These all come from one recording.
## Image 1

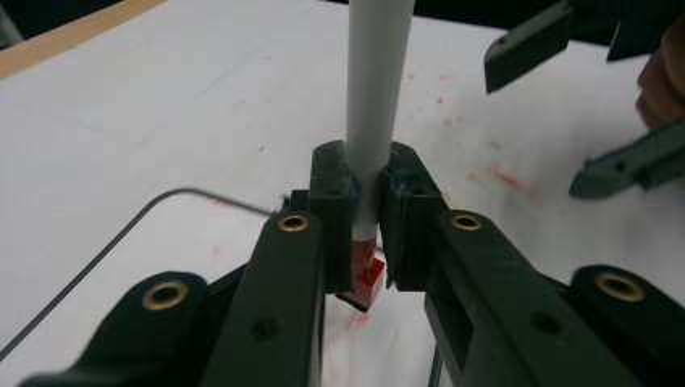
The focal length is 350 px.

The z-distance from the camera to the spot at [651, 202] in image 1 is 20.4 cm.
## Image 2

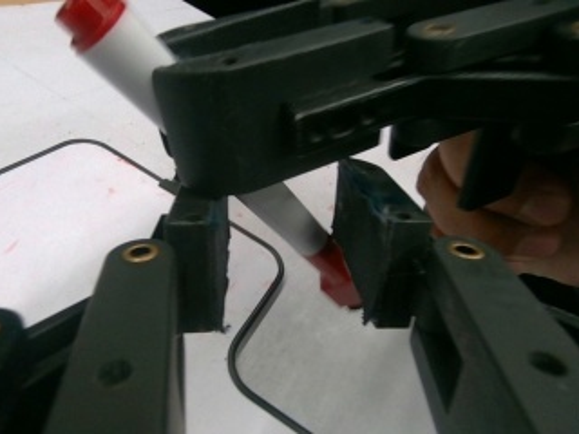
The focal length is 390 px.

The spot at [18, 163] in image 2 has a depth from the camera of 21.2 cm.
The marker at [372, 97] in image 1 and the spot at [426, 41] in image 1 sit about 30.5 cm from each other.
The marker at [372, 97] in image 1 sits 7.8 cm from the camera.
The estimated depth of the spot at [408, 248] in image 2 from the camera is 8.2 cm.
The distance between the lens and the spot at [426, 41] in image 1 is 34.3 cm.
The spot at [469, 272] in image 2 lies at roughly 7.1 cm from the camera.
